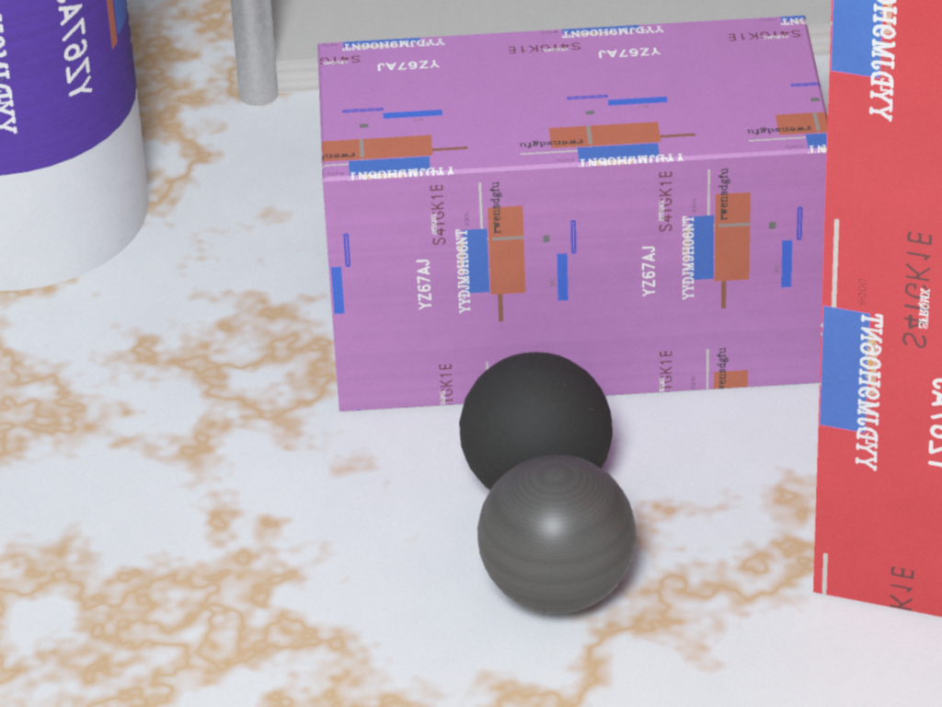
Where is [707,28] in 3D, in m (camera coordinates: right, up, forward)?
(0.064, 0.087, 1.007)

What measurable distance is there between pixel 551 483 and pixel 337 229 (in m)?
0.10

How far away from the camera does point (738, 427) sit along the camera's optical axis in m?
1.00

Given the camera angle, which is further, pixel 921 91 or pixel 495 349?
pixel 495 349

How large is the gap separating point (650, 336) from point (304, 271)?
0.12 metres

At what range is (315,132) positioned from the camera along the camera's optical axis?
1.11 metres

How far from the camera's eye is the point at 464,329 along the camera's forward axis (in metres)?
0.99

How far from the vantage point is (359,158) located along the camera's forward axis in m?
0.97

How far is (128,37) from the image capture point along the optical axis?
1044 millimetres

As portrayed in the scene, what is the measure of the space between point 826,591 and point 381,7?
28.3 centimetres

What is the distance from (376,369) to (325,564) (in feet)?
0.21

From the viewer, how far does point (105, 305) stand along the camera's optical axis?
104.9 centimetres

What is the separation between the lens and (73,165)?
1.04 metres

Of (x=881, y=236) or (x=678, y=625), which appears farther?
(x=678, y=625)

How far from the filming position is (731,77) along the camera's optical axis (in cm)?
98.9

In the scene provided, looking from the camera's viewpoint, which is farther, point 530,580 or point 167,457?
point 167,457

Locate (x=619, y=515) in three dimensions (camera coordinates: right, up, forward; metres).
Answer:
(0.037, -0.040, 0.925)

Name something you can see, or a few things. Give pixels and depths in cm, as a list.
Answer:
- box (575, 207): 97.0 cm
